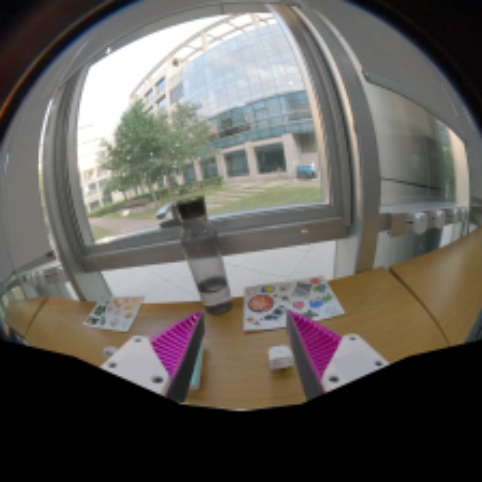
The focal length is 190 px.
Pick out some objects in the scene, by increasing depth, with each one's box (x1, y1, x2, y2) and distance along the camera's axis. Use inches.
teal box: [189, 342, 204, 389]; 8.9 in
clear water bottle: [176, 196, 232, 314]; 13.5 in
sticker sheet: [243, 275, 344, 331]; 15.9 in
sticker sheet: [82, 297, 144, 331]; 16.9 in

